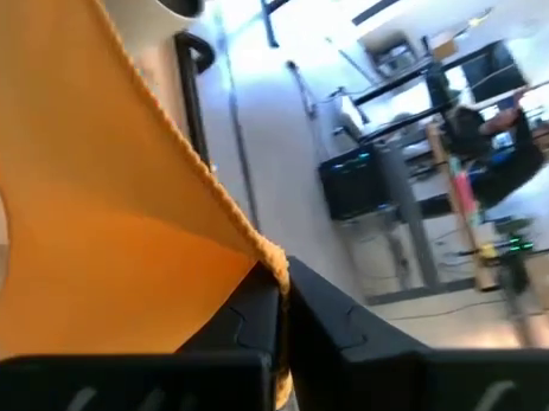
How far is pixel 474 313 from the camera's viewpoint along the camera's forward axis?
333.6 centimetres

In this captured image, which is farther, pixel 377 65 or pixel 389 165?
pixel 377 65

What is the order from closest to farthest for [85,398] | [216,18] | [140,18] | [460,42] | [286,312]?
[85,398]
[286,312]
[140,18]
[216,18]
[460,42]

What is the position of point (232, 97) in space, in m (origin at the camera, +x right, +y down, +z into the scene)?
(-0.289, -0.739, 2.623)

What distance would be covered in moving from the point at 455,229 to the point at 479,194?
34.3 centimetres

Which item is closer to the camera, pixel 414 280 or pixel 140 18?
pixel 140 18

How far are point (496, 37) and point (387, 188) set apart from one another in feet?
5.47

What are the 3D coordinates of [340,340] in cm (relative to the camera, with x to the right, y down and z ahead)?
(1.0, 2.2, 6.2)

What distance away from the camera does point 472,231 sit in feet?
9.64

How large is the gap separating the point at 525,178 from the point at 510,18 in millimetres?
1408

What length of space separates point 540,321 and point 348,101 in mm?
2392

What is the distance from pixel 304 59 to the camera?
3747 millimetres

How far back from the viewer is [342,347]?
0.197 ft

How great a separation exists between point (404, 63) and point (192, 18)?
3.77 m

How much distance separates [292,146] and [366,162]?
0.65m

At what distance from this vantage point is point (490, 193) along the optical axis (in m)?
3.19

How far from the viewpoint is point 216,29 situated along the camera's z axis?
276.9 cm

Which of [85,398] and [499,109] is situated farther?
[499,109]

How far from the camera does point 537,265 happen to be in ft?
10.37

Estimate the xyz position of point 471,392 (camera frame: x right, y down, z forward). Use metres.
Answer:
(0.018, 0.018, 0.037)

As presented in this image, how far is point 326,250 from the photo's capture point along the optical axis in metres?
2.99

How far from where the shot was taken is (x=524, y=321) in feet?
10.46

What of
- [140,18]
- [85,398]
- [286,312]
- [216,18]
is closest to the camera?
[85,398]
